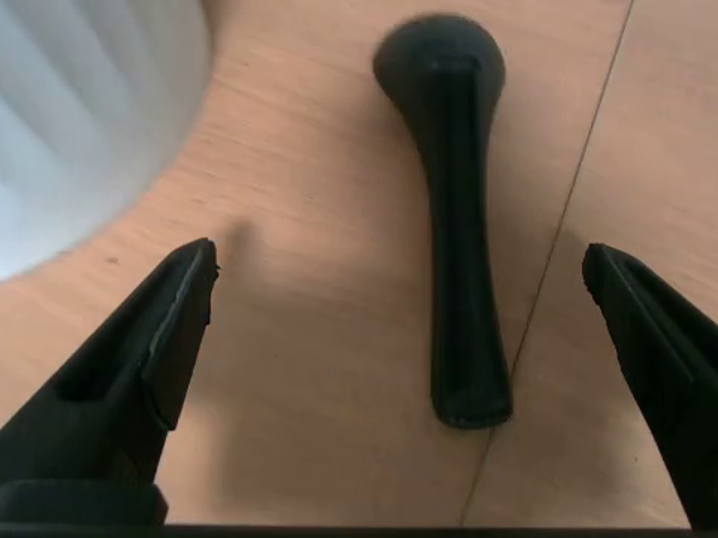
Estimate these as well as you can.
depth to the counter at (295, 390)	15.4 cm
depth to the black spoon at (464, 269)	15.4 cm
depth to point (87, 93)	13.7 cm
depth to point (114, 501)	5.8 cm
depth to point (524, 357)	16.1 cm
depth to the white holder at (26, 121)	12.7 cm
